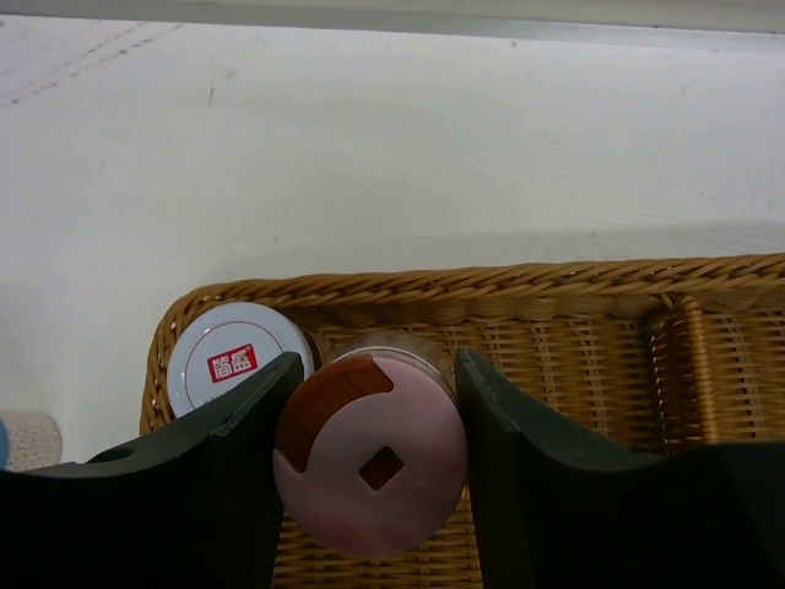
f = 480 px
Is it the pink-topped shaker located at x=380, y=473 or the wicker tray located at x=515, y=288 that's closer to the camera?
the pink-topped shaker
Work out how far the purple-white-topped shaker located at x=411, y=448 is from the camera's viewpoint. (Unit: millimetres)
99 mm
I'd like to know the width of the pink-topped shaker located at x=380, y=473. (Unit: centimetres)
4.3 cm
